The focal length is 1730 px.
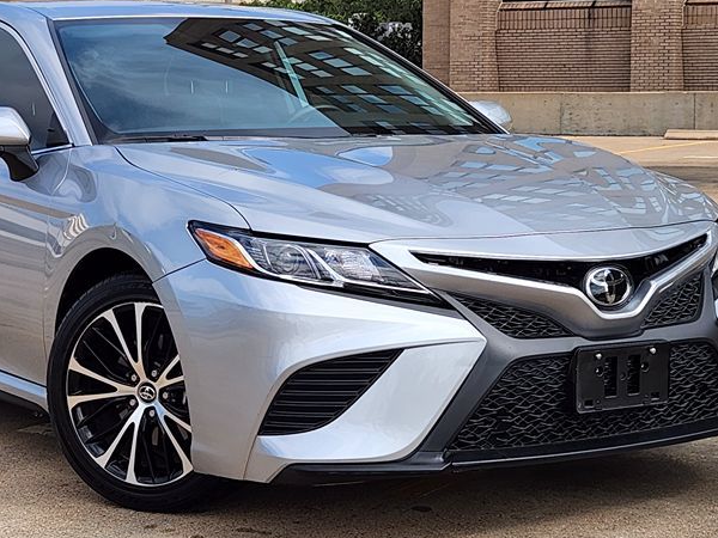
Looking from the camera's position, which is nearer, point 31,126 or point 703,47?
point 31,126

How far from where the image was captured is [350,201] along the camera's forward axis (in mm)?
4992

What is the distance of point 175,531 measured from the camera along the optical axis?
5.10 m

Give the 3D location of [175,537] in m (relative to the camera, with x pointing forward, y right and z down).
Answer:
(5.04, -0.54, 0.79)

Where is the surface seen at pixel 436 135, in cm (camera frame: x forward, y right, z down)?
(624, 28, -48)

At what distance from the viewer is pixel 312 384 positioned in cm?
476

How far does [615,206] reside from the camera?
17.4 ft

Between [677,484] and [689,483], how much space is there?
0.15 feet

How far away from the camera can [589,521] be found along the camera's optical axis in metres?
5.23

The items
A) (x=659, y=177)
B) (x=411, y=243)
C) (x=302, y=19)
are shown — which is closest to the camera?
(x=411, y=243)

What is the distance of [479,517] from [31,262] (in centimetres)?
168

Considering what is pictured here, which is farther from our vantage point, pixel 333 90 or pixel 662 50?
pixel 662 50

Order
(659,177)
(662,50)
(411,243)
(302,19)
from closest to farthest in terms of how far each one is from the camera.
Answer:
(411,243) → (659,177) → (302,19) → (662,50)

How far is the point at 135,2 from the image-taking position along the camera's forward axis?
6.59m

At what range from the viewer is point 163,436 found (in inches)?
205

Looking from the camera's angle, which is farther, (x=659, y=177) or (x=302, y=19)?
(x=302, y=19)

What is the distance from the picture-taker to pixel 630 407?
5.00 meters

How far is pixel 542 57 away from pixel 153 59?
1323 inches

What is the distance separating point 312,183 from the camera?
5.13 m

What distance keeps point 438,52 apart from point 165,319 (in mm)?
36928

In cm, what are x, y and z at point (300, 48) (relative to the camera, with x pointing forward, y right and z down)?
(662, -22, -84)

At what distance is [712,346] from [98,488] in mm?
1918

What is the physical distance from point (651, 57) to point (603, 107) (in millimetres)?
3624
